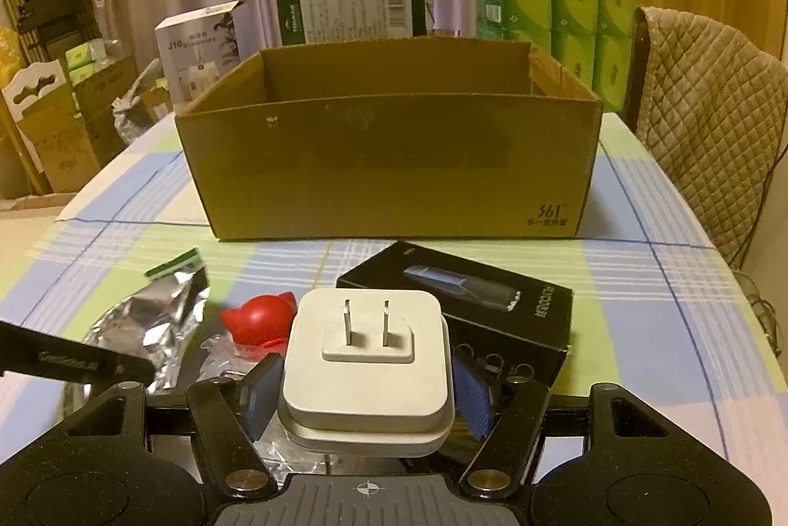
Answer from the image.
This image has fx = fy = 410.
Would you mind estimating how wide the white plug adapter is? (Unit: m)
About 0.050 m.
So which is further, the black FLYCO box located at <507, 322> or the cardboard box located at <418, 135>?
The cardboard box.
